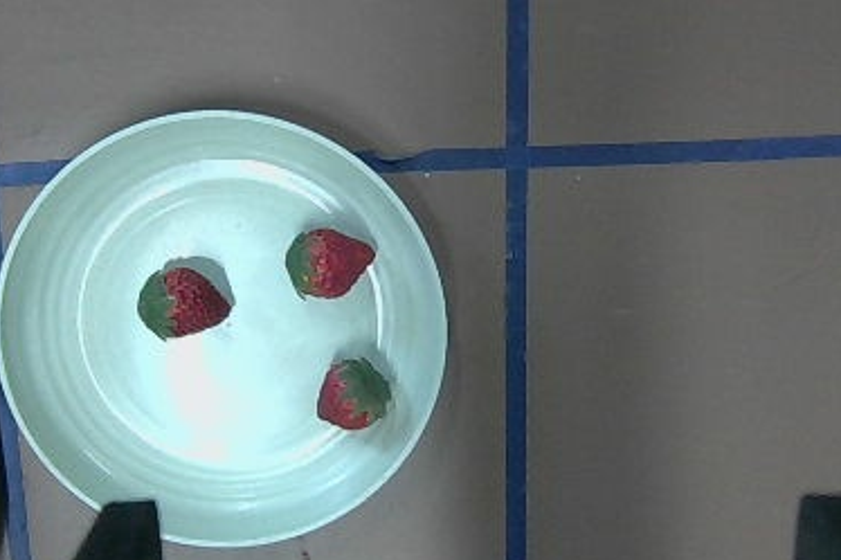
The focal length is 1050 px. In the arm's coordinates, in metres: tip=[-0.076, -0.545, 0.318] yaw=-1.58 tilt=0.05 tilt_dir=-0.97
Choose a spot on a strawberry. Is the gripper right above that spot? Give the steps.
Strawberry: at (329, 262)
Where the gripper would land: (413, 233)
Offset right in the picture: about -0.037 m
Offset up in the picture: about -0.011 m
Picture right, in the arm's axes = (cos(yaw), sin(yaw)) = (cos(-1.58), sin(-1.58)) = (-0.009, -1.000)
Picture up, in the arm's axes = (-sin(yaw), cos(yaw)) = (1.000, -0.009)
Move = offset right * picture right + offset up * picture up = -0.037 * (-0.009, -1.000) + (-0.011) * (1.000, -0.009) = (-0.011, 0.037) m
Target = tip + move = (-0.076, -0.545) + (-0.011, 0.037) = (-0.087, -0.508) m
Distance to move = sqrt((-0.011)^2 + 0.037^2) = 0.039 m
Lined up (within 0.02 m)? 0.039 >= 0.02, so no
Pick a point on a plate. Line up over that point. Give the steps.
Plate: at (199, 423)
Where the gripper would land: (413, 233)
Offset right in the picture: about -0.099 m
Offset up in the picture: about -0.089 m
Picture right, in the arm's axes = (cos(yaw), sin(yaw)) = (cos(-1.58), sin(-1.58)) = (-0.009, -1.000)
Picture up, in the arm's axes = (-sin(yaw), cos(yaw)) = (1.000, -0.009)
Move = offset right * picture right + offset up * picture up = -0.099 * (-0.009, -1.000) + (-0.089) * (1.000, -0.009) = (-0.088, 0.100) m
Target = tip + move = (-0.076, -0.545) + (-0.088, 0.100) = (-0.164, -0.445) m
Distance to move = sqrt((-0.088)^2 + 0.100^2) = 0.133 m
Already lined up (within 0.02 m)? 0.133 >= 0.02, so no
